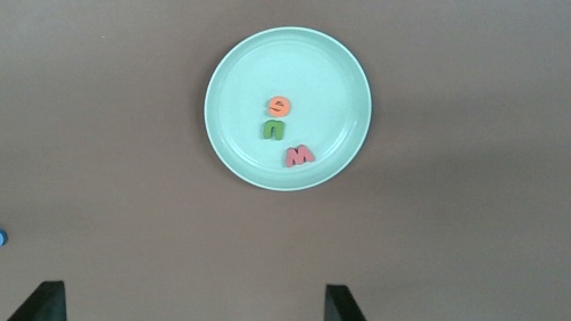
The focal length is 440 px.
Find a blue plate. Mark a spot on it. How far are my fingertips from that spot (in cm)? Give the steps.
Where the fingertips would meet: at (199, 294), depth ≈ 16.4 cm
Blue plate: at (299, 64), depth ≈ 52.8 cm
Ahead = object depth - fingertip depth = 52.8 - 16.4 = 36.4 cm
Right of the fingertips ≈ 9.7 cm
Down from the fingertips ≈ -14.3 cm
Straight-line distance = sqrt(ahead^2 + right^2 + down^2) = sqrt(36.4^2 + 9.7^2 + (-14.3)^2) = 40.3 cm
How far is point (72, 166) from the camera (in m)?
0.57
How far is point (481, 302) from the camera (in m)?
0.60
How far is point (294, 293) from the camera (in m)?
0.60
